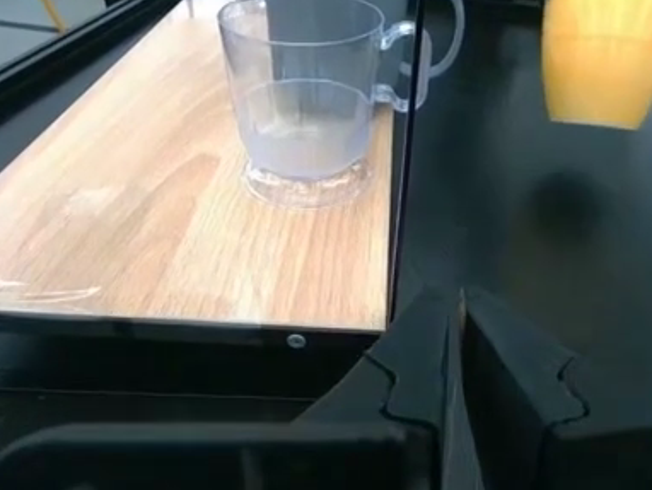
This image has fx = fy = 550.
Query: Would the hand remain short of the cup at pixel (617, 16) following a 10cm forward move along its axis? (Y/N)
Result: Y
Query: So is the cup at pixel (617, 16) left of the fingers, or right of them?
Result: Right
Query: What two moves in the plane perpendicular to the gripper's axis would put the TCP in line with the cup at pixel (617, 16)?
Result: Right 11.4cm, then up 5.7cm
